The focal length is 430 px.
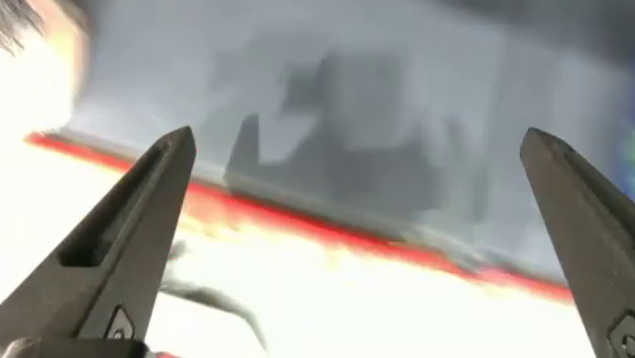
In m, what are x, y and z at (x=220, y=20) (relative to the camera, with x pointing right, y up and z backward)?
(-0.057, 0.094, -0.253)

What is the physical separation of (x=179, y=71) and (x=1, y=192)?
11.9cm

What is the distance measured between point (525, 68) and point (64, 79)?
271 millimetres

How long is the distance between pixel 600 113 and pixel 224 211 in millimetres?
232

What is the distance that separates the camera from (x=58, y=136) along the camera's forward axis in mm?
238

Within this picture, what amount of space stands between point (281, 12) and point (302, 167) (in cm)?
9.6

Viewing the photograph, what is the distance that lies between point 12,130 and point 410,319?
0.792ft

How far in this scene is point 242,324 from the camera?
0.245m

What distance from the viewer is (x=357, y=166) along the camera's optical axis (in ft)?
0.798

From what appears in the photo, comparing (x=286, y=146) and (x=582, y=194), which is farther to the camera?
(x=286, y=146)

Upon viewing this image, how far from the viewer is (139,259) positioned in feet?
0.299

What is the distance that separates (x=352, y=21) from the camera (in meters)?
0.258

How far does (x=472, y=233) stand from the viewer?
0.791 feet

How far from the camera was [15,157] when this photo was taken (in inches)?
9.54

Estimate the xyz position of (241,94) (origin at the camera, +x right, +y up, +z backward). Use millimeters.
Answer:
(-43, 48, -246)

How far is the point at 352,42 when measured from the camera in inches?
10.06

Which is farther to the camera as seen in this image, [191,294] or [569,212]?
[191,294]

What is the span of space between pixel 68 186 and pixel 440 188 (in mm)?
208

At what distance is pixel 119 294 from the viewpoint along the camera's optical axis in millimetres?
82

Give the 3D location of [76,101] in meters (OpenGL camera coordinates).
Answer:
(-0.133, 0.043, -0.240)
